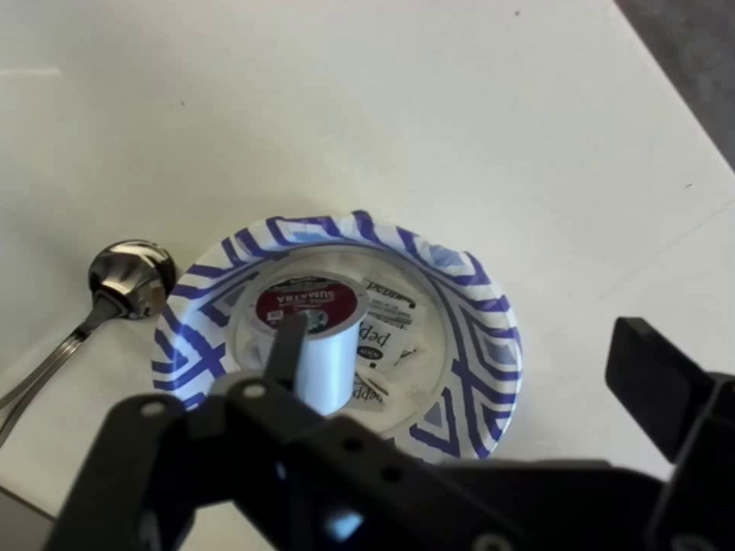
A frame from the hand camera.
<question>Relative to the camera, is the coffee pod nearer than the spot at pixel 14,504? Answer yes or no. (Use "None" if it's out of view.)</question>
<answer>Yes</answer>
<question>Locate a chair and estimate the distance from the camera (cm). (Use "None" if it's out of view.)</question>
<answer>None</answer>
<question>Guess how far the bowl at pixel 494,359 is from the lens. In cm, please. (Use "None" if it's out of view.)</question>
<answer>22.7 cm</answer>
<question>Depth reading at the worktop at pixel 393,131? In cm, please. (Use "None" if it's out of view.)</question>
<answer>22.4 cm</answer>
